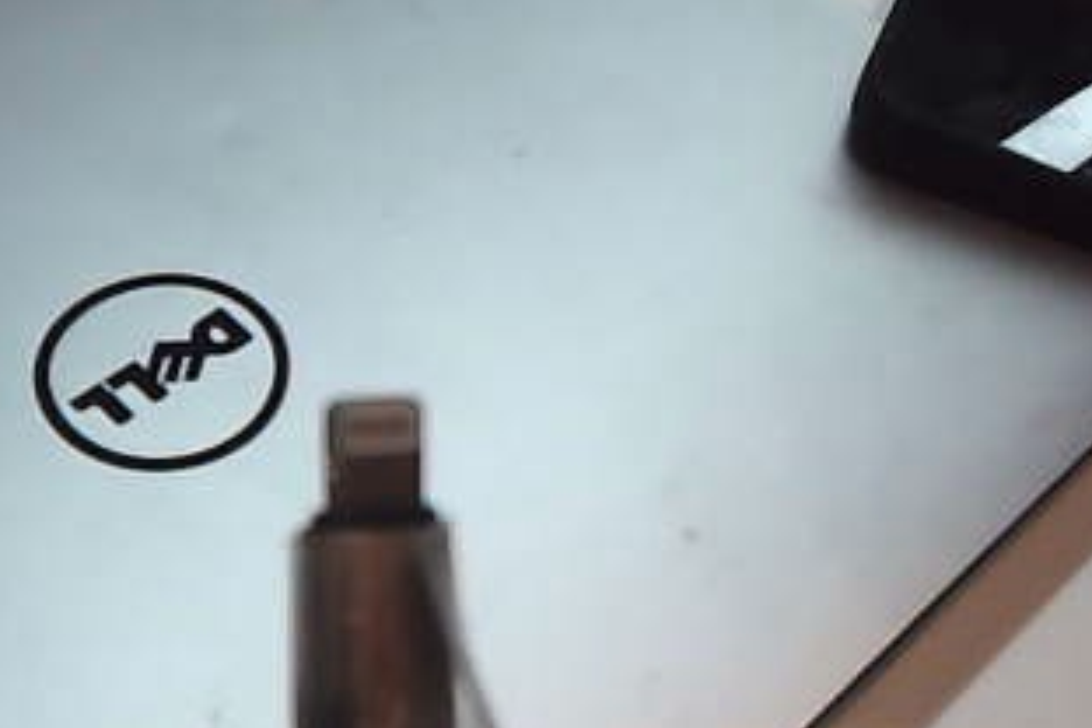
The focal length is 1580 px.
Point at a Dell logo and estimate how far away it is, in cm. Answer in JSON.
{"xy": [162, 369], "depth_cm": 25.7}
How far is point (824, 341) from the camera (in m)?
0.274
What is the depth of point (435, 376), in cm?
26.2
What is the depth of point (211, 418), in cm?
25.3
